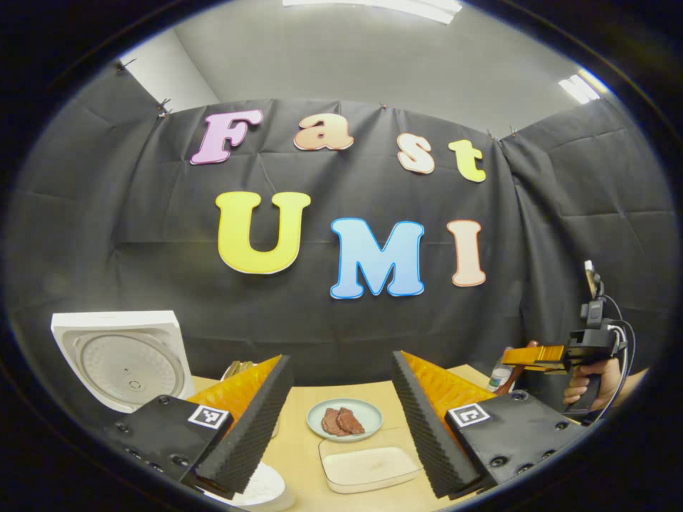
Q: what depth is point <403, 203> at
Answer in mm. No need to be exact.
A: 865 mm from the camera.
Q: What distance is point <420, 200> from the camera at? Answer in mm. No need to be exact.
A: Looks like 874 mm.
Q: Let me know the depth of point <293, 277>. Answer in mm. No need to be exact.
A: I'd estimate 783 mm.
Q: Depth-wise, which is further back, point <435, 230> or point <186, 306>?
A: Point <435, 230> is further.
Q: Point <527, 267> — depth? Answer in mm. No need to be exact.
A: I'd estimate 867 mm.
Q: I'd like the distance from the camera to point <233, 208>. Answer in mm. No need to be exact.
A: Its depth is about 763 mm.
